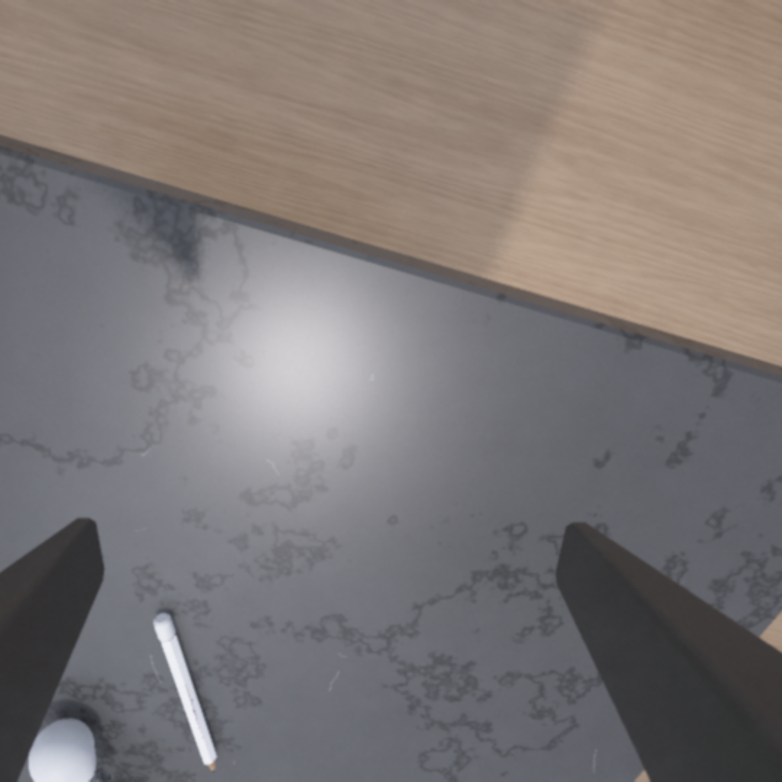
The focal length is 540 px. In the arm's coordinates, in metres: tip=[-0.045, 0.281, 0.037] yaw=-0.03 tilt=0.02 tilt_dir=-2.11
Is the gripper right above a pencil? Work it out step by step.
Pencil: at (184, 687)
Where the gripper would land: (326, 367)
Gap right in the image: about -0.065 m
Gap up in the image: about -0.160 m
Image right, in the arm's axes = (cos(yaw), sin(yaw)) = (cos(-0.03), sin(-0.03)) = (1.000, -0.030)
Image up, in the arm's axes = (-sin(yaw), cos(yaw)) = (0.030, 1.000)
Move = gap right * image right + gap up * image up = -0.065 * (1.000, -0.030) + (-0.160) * (0.030, 1.000) = (-0.070, -0.158) m
Goal = tip + move = (-0.045, 0.281) + (-0.070, -0.158) = (-0.115, 0.123) m
Distance to move = sqrt((-0.070)^2 + (-0.158)^2) = 0.173 m
Lined up (within 0.02 m)? 0.173 >= 0.02, so no
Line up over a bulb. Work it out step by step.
Bulb: at (65, 755)
Where the gripper would land: (326, 367)
Gap right in the image: about -0.120 m
Gap up in the image: about -0.188 m
Image right, in the arm's axes = (cos(yaw), sin(yaw)) = (cos(-0.03), sin(-0.03)) = (1.000, -0.030)
Image up, in the arm's axes = (-sin(yaw), cos(yaw)) = (0.030, 1.000)
Move = gap right * image right + gap up * image up = -0.120 * (1.000, -0.030) + (-0.188) * (0.030, 1.000) = (-0.126, -0.184) m
Goal = tip + move = (-0.045, 0.281) + (-0.126, -0.184) = (-0.171, 0.097) m
Distance to move = sqrt((-0.126)^2 + (-0.184)^2) = 0.223 m
Lined up to begin with (within 0.02 m)? 0.223 >= 0.02, so no
